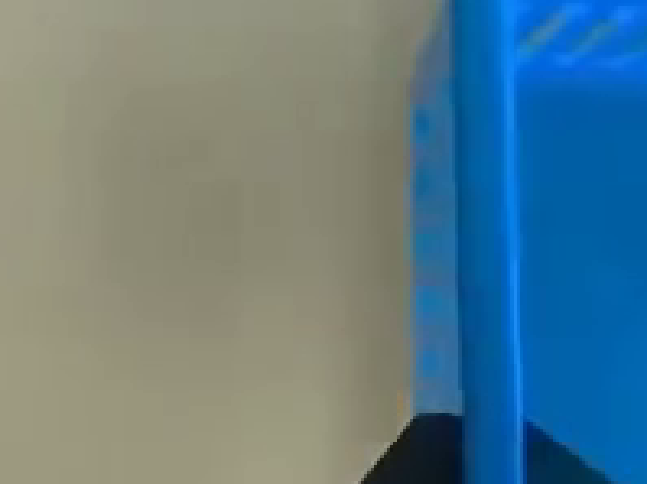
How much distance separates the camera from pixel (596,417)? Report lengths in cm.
16.2 cm
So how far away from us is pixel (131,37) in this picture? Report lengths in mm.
218 mm
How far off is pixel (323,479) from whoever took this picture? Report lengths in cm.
23.5 cm
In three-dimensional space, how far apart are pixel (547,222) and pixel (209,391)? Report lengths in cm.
9.1 cm
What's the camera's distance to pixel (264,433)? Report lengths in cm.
22.7 cm
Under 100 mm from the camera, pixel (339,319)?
no
